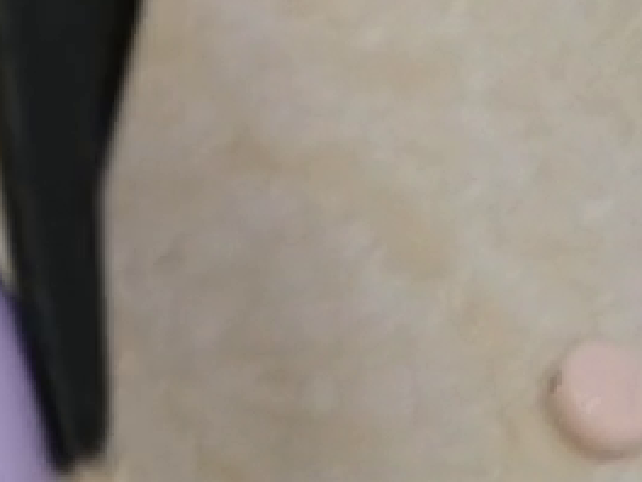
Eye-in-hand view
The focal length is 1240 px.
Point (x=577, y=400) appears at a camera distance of 0.510 meters.
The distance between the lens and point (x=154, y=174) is 0.502 meters.
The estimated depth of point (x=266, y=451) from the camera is 0.450 meters.
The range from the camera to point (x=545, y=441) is 0.509 meters.
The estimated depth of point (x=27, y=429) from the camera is 0.096 meters.
